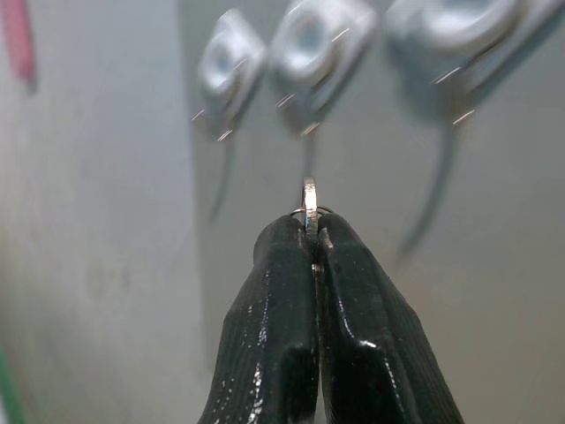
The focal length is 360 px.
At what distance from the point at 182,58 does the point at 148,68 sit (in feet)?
0.165

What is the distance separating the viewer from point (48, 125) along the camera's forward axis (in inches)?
18.30

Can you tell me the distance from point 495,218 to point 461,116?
34 mm

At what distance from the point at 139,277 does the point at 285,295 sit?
0.985ft

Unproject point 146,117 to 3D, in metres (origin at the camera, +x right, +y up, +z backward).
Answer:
(-0.106, 0.071, -0.279)

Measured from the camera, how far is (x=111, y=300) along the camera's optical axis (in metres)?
0.395

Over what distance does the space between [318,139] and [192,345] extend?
19.3cm

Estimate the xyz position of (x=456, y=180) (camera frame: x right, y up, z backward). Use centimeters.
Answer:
(5.8, 0.9, -11.7)

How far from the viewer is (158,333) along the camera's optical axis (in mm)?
312

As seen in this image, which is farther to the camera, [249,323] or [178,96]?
[178,96]

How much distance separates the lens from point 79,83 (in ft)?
1.216

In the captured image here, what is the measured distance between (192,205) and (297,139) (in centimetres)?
10.8

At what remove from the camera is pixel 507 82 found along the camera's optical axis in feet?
0.339

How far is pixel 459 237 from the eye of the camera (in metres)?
0.118

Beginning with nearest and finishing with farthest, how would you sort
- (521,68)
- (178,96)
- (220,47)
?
1. (521,68)
2. (220,47)
3. (178,96)

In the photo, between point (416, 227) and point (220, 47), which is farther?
point (220, 47)

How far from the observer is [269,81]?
17.4cm

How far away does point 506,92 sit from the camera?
10.4cm

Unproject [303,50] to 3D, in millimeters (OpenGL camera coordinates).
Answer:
(9, 66, -151)

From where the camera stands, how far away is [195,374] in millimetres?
271

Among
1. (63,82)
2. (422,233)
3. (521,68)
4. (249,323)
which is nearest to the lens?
(249,323)

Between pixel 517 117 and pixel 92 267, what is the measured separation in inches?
17.90

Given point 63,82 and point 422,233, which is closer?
point 422,233
